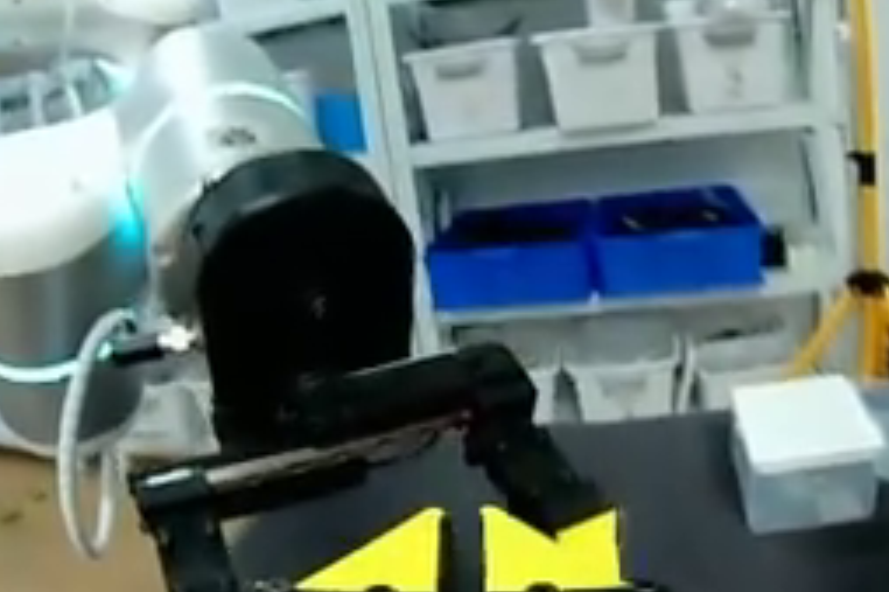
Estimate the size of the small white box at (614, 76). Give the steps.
Physical size ≈ 24.6 cm
Endpoints: (551, 82), (655, 73)
Size in pixels = √((655 - 551)² + (82 - 73)²) = 104 px
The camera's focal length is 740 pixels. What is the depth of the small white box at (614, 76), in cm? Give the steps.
Distance = focal length × physical size / size in pixels = 740 × 24.6 / 104 = 175.0 cm
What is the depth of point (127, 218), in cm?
33.3
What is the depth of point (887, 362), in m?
1.960
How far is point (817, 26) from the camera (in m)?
1.903
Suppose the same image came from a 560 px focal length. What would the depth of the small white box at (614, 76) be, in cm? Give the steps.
Distance = focal length × physical size / size in pixels = 560 × 24.6 / 104 = 132.5 cm
